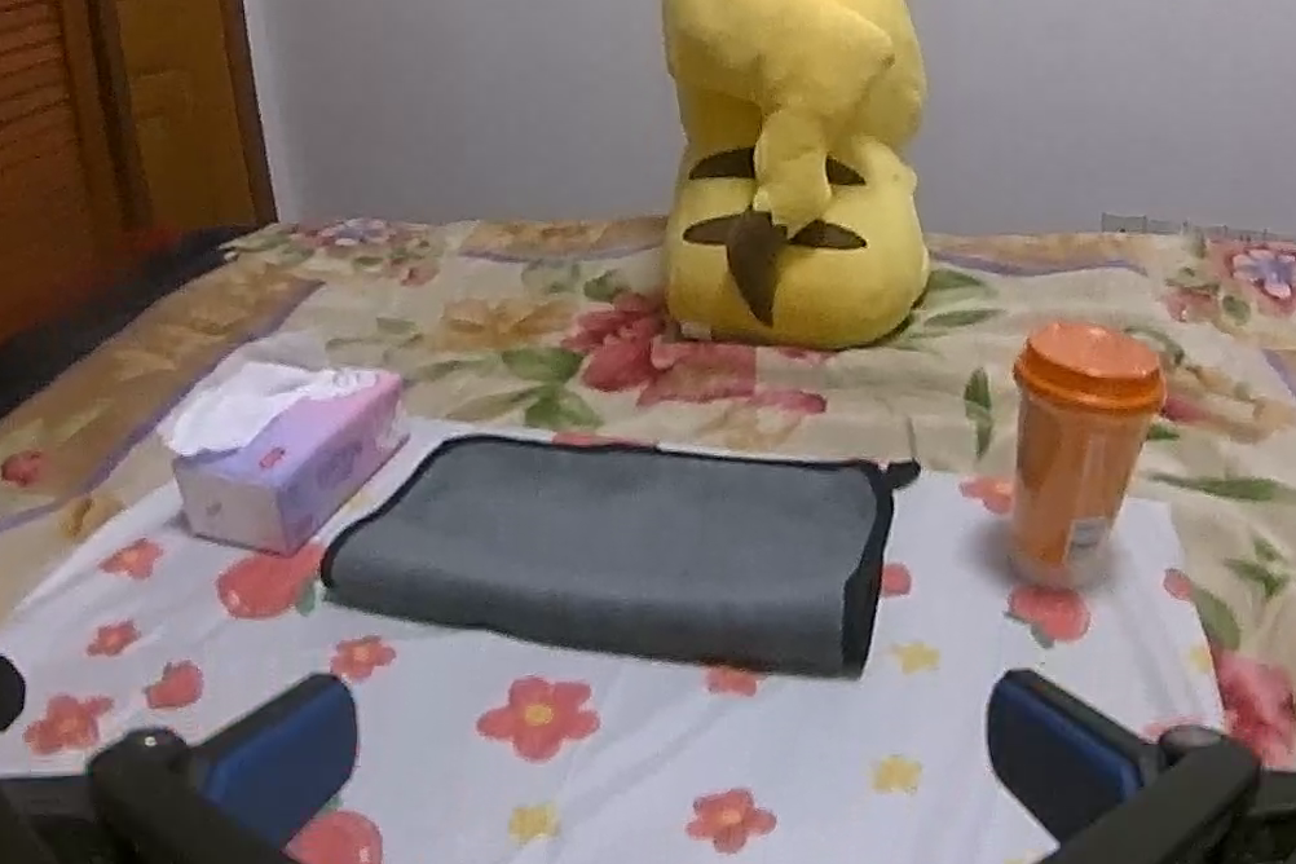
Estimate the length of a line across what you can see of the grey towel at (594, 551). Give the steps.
Physical size ≈ 30.2 cm
Edges: (341, 535), (879, 570)
Size in the image = √((879 - 341)² + (570 - 535)²) = 539 px
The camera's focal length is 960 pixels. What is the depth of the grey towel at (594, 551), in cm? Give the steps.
Depth = focal length × physical size / size in the image = 960 × 30.2 / 539 = 53.8 cm
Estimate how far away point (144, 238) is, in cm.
101.0
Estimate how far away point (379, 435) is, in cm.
63.6
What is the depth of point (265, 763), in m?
0.101
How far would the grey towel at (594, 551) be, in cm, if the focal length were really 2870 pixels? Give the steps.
Depth = focal length × physical size / size in the image = 2870 × 30.2 / 539 = 160.8 cm
